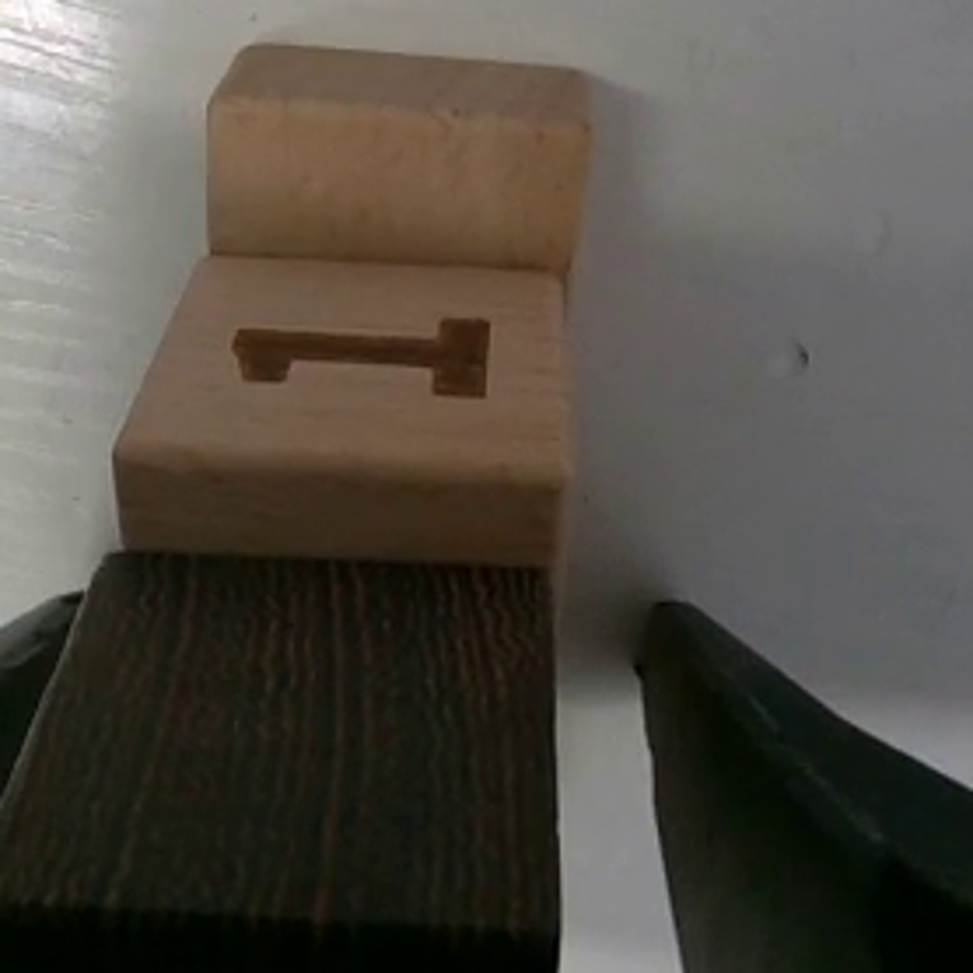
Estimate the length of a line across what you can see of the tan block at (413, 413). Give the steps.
Actual size ≈ 2.9 cm
Edge pixels: (137, 401), (567, 420)
Size in pixels = √((567 - 137)² + (420 - 401)²) = 430 px
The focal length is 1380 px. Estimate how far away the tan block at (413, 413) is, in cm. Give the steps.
Distance = focal length · actual size / size in pixels = 1380 · 2.9 / 430 = 9.3 cm
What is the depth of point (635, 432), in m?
0.136
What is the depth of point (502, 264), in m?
0.112
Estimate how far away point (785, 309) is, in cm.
12.8
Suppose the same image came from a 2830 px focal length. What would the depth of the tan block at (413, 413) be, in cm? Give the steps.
Distance = focal length · actual size / size in pixels = 2830 · 2.9 / 430 = 19.1 cm
